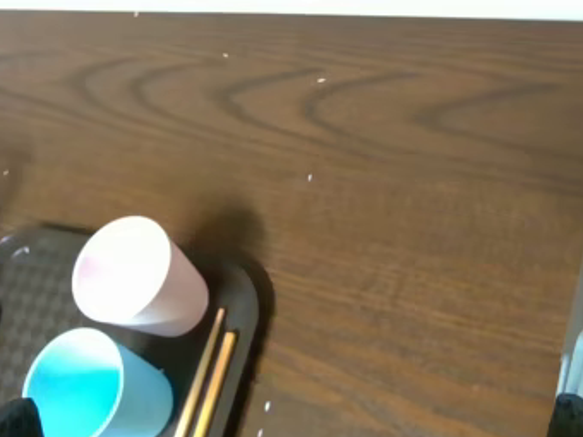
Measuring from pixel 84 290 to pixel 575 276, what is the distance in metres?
0.333

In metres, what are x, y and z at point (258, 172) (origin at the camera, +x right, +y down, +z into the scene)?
(-0.029, -0.040, 0.489)

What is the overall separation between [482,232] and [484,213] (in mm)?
15

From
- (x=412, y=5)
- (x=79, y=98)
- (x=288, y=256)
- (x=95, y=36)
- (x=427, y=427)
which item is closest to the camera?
(x=427, y=427)

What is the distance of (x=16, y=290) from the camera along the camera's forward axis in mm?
517

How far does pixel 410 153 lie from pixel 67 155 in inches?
13.91

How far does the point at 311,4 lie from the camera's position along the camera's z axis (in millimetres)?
540

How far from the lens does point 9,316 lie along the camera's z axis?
0.507 meters

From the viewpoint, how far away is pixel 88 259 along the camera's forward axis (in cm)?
39.8

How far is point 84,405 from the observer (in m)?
0.390

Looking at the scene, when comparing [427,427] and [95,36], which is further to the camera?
[95,36]

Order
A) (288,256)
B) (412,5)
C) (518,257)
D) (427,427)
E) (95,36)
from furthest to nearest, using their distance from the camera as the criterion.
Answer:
(95,36)
(412,5)
(288,256)
(518,257)
(427,427)

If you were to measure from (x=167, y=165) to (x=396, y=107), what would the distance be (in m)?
0.218

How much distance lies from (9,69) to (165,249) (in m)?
0.444

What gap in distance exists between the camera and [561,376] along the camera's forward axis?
0.312 metres

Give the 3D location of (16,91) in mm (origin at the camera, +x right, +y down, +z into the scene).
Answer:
(-322, -148, 659)

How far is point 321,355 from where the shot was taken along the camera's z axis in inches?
15.69

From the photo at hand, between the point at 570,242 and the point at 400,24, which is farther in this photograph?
the point at 400,24

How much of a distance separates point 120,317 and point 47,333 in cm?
15.6

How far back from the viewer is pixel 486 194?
411 millimetres

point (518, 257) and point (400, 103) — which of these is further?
point (400, 103)

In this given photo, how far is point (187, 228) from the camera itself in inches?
19.20

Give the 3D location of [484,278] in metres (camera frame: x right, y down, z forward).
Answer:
(0.134, 0.042, 0.384)
